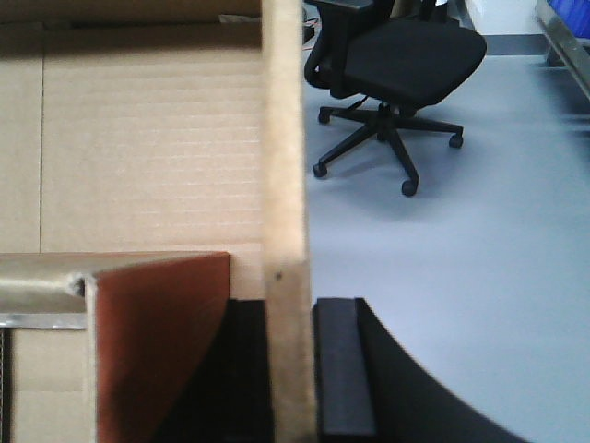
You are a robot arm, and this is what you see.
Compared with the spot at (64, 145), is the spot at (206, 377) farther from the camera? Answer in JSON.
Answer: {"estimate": false}
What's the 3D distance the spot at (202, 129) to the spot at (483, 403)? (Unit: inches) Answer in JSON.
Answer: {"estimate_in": 41.0}
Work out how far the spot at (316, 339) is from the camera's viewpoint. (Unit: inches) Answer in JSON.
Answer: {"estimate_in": 3.6}
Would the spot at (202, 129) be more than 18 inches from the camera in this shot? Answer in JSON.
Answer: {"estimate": false}
